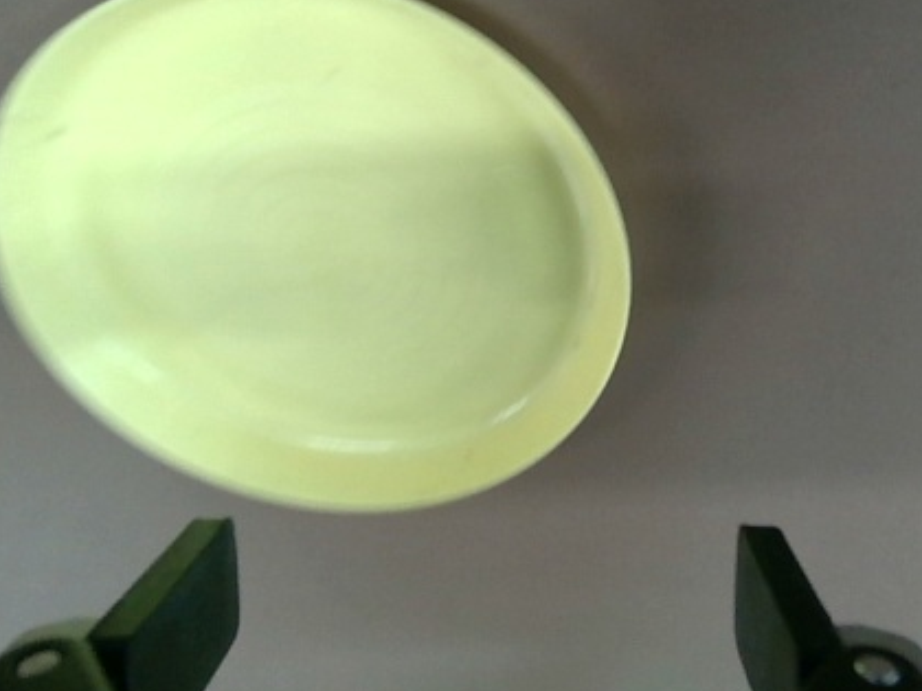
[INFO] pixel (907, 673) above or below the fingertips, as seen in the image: below
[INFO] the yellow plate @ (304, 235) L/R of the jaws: left
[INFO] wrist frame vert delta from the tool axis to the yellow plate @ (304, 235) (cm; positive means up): 4.8
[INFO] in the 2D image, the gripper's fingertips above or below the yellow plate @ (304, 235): below
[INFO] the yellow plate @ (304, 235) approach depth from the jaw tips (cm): 10.2
